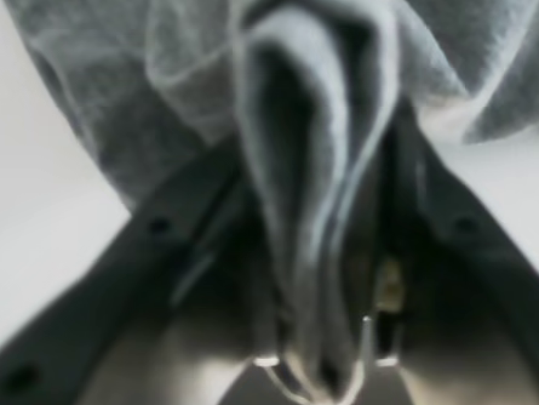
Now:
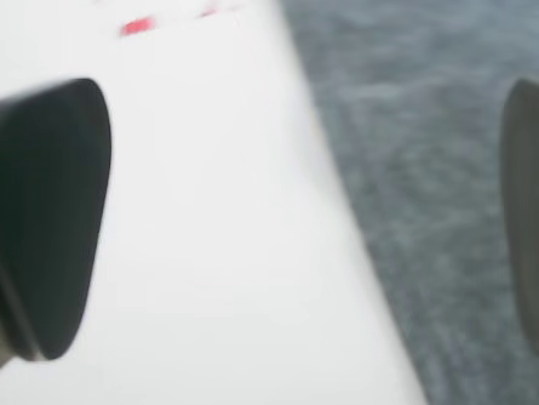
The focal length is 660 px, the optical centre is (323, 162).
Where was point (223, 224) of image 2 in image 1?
out of view
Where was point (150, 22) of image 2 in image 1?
out of view
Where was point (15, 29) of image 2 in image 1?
out of view
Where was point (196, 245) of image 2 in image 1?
out of view
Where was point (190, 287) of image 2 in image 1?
out of view
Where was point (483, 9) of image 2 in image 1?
out of view
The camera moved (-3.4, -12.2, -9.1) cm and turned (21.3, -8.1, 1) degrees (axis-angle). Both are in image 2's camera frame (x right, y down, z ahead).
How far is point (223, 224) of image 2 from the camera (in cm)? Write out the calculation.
In image 1: out of view, so can't triangulate
Depth by eye: about 33.2 cm
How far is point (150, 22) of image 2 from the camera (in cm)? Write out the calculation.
In image 1: out of view, so can't triangulate
Depth by eye: about 35.5 cm
